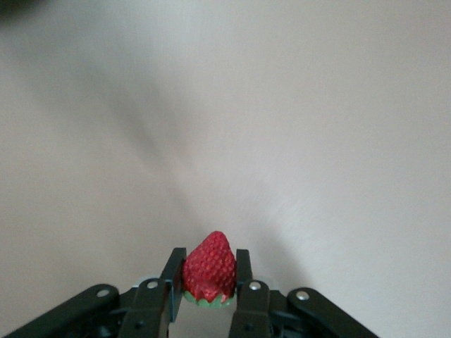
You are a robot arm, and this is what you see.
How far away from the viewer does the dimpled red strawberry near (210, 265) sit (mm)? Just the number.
136

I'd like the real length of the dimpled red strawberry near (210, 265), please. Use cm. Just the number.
3.8

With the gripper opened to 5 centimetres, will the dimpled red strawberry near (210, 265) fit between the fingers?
yes

